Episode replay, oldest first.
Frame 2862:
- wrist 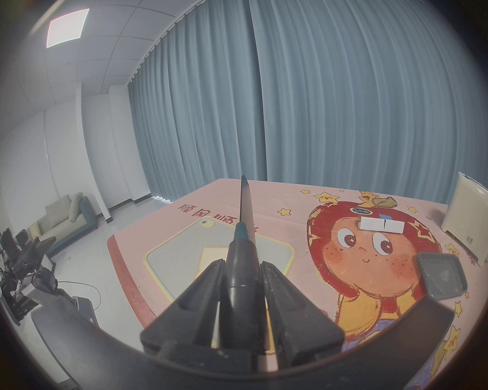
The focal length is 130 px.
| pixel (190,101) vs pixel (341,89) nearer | Pixel (341,89). |
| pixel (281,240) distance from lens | 10 inches. |
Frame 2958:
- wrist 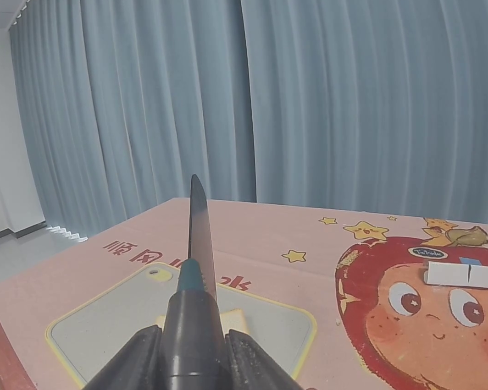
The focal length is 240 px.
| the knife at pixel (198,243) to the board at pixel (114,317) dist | 8 inches. |
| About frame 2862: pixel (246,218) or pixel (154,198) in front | Pixel (246,218). |
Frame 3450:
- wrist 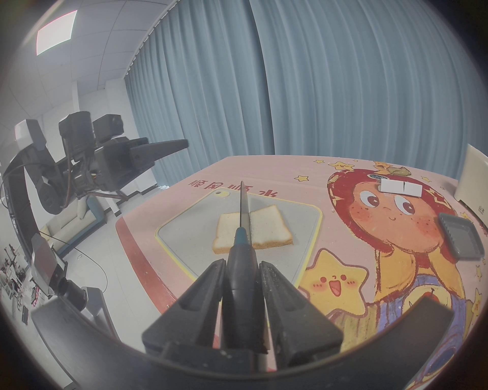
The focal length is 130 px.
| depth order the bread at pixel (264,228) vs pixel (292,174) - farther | Pixel (292,174). |
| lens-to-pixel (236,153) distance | 50 inches. |
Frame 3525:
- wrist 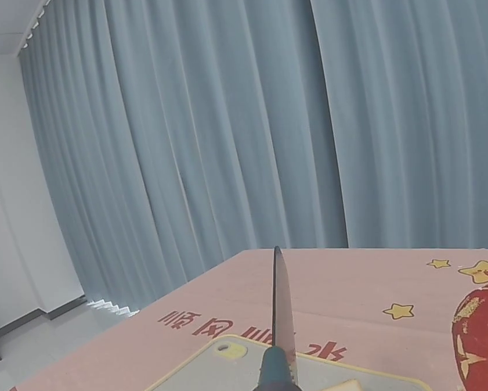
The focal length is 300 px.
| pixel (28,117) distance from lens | 114 inches. |
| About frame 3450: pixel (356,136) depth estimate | 26 inches. |
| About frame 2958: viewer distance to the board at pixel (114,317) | 9 inches. |
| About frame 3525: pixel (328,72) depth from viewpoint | 39 inches. |
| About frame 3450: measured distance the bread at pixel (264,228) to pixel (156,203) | 13 inches. |
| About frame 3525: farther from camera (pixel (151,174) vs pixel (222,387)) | Pixel (151,174). |
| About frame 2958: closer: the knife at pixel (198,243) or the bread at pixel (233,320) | The knife. |
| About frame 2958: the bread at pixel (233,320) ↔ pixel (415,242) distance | 14 inches. |
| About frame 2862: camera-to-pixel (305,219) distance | 12 inches. |
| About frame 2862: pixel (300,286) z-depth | 6 inches. |
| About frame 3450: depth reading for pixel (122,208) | 89 inches. |
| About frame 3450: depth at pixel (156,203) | 14 inches. |
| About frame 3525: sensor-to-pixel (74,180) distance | 96 inches. |
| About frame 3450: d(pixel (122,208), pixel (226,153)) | 108 inches. |
